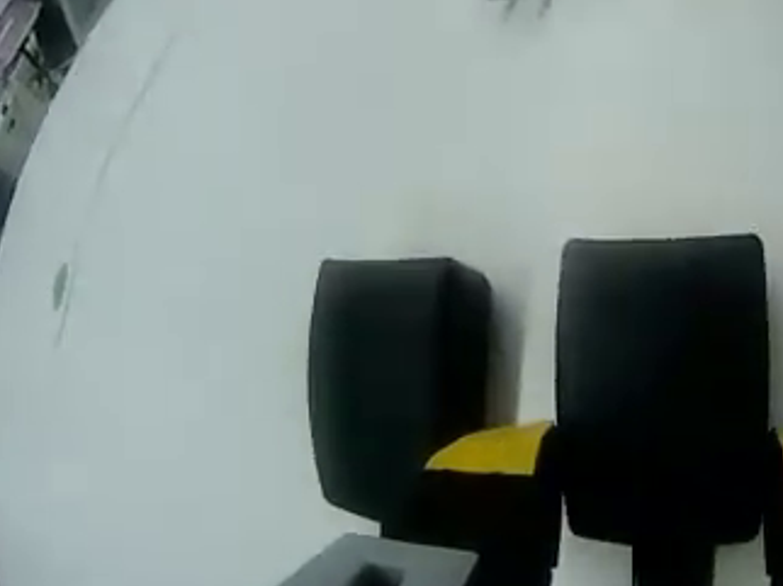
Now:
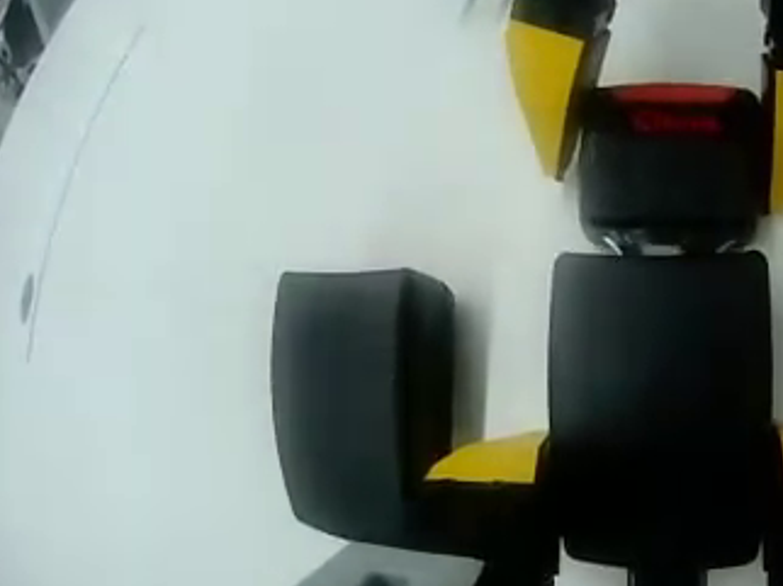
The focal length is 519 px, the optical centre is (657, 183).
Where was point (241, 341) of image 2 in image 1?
[277, 331]
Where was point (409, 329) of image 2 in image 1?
[447, 317]
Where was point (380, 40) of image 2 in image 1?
[419, 42]
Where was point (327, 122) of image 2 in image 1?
[366, 121]
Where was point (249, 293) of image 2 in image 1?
[286, 284]
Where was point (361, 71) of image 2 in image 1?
[400, 72]
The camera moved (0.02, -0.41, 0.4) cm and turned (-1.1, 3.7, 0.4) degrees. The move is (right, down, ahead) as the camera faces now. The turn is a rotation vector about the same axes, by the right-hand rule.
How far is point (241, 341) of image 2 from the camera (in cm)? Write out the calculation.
In image 1: (277, 331)
Lens distortion: too large to triangulate
Depth by eye ≈ 13.9 cm
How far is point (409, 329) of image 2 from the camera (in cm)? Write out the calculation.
In image 1: (447, 317)
Lens distortion: too large to triangulate
Depth by eye ≈ 11.8 cm
